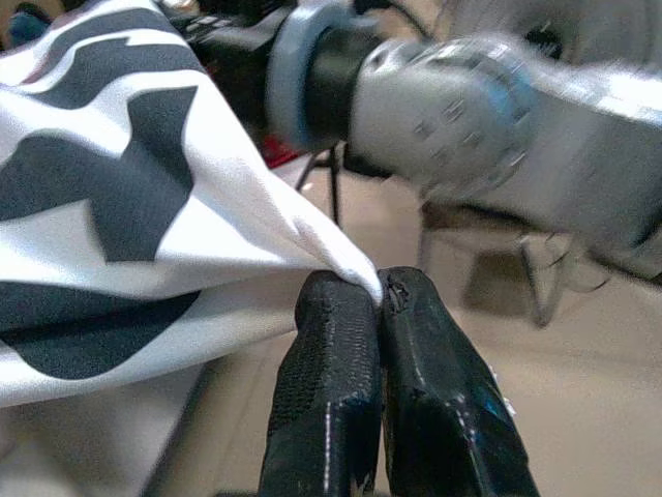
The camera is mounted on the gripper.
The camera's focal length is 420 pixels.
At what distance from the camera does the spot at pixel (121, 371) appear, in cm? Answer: Approx. 10.1 cm.
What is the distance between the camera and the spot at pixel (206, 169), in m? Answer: Approx. 0.096 m.
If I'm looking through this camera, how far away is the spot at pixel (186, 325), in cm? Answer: Approx. 10.3 cm.
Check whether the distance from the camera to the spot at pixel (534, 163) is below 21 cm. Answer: Yes.
